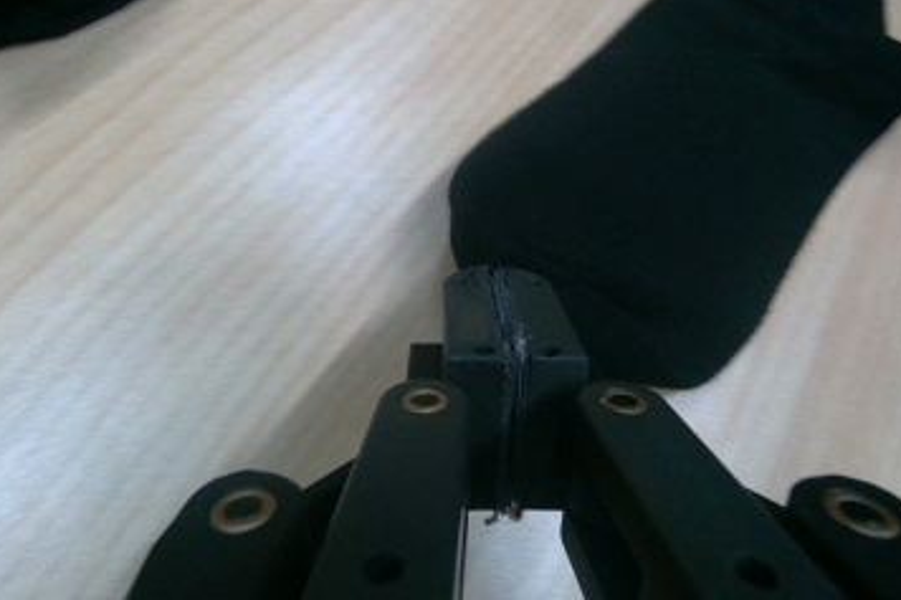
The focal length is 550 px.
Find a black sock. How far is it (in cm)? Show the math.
Location: (644, 191)
Edges: (587, 63), (804, 237)
Size in the image = √((804 − 587)² + (237 − 63)²) = 278 px
Physical size ≈ 8.0 cm
Depth = focal length × physical size / size in the image = 550 × 8.0 / 278 = 15.8 cm
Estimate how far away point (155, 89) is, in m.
0.133
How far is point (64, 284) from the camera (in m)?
0.112
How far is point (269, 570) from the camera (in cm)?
5.0
